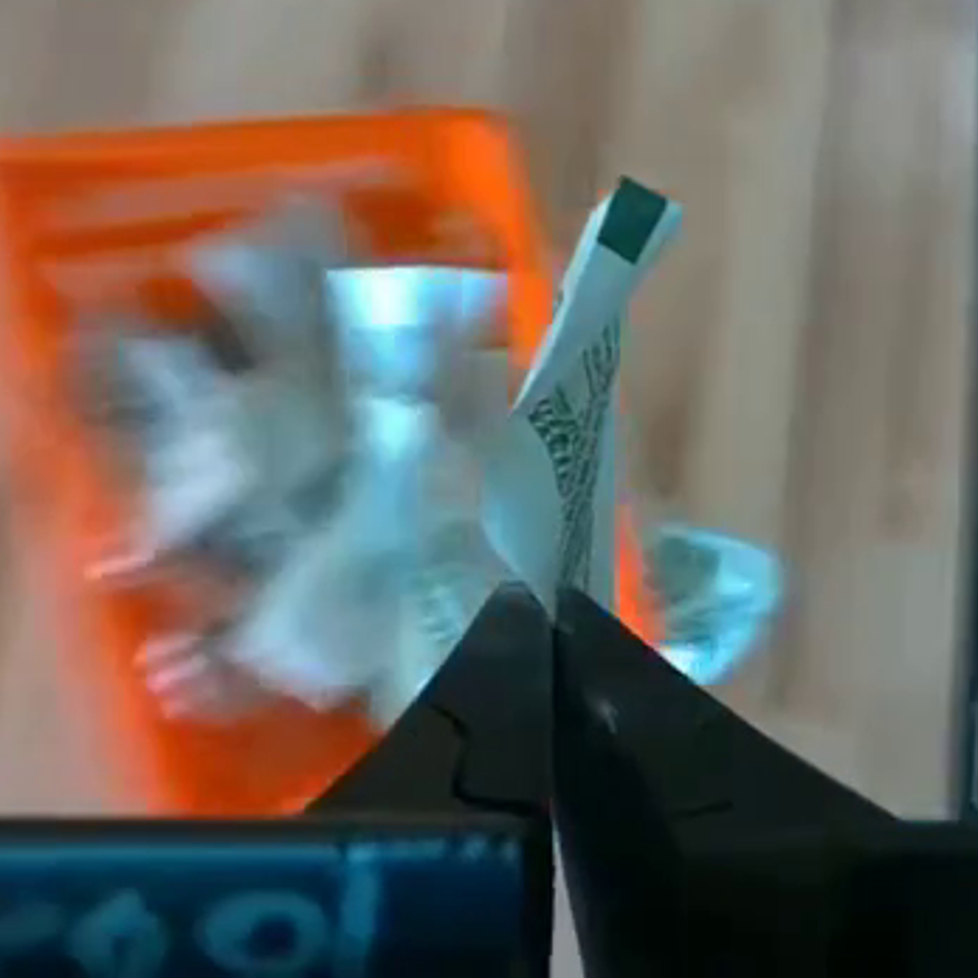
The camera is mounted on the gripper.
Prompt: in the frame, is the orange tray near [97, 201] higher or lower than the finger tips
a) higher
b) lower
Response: a

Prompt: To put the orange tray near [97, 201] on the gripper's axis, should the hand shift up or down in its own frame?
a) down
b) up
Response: b

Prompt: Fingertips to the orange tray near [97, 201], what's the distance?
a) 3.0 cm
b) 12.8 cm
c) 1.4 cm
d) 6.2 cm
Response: b

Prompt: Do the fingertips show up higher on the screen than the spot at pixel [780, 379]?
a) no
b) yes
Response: a

